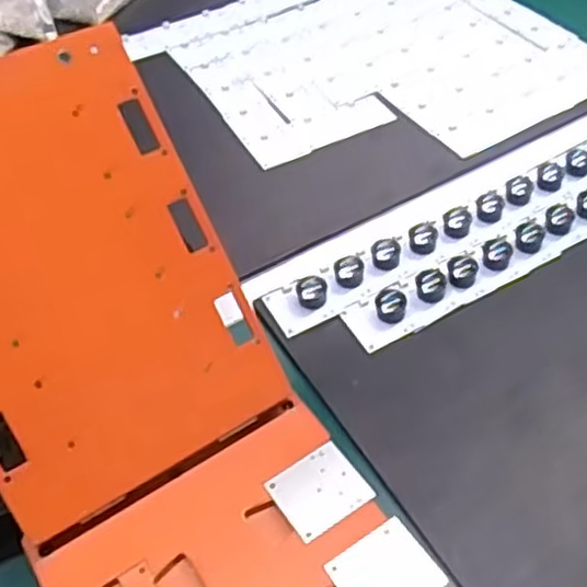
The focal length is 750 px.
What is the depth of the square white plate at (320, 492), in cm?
42.2
